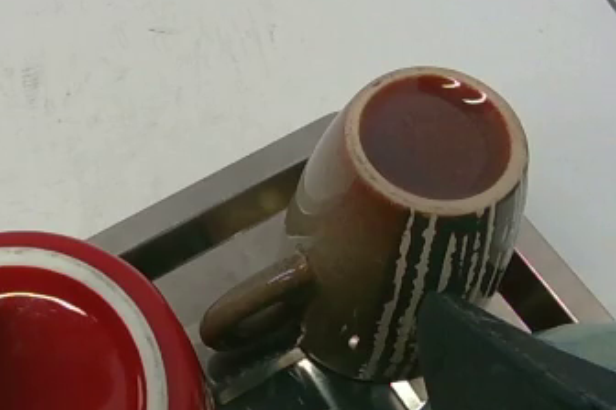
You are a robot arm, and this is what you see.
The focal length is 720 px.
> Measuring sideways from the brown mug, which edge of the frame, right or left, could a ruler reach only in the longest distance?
left
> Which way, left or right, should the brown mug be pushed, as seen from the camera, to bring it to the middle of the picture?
left
